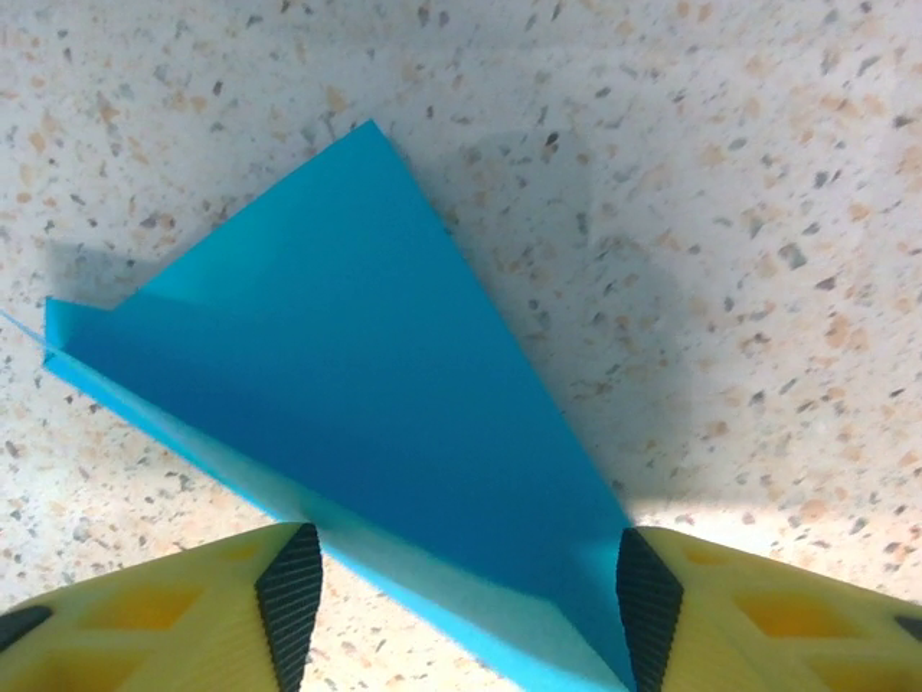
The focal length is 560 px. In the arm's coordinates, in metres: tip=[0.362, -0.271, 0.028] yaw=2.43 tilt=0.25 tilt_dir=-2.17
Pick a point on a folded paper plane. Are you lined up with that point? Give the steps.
Folded paper plane: pixel (360, 434)
Where the gripper would land: (470, 524)
Offset right in the picture ~ -0.019 m
Offset up in the picture ~ 0.018 m
Picture right, in the arm's axes = (cos(yaw), sin(yaw)) = (cos(2.43), sin(2.43)) = (-0.757, 0.653)
Picture up, in the arm's axes = (-sin(yaw), cos(yaw)) = (-0.653, -0.757)
Move = offset right * picture right + offset up * picture up = -0.019 * (-0.757, 0.653) + 0.018 * (-0.653, -0.757) = (0.003, -0.026) m
Goal = tip + move = (0.362, -0.271) + (0.003, -0.026) = (0.365, -0.297) m
Distance to move = sqrt(0.003**2 + (-0.026)**2) = 0.026 m
Lined up (within 0.02 m)? 0.026 >= 0.02, so no
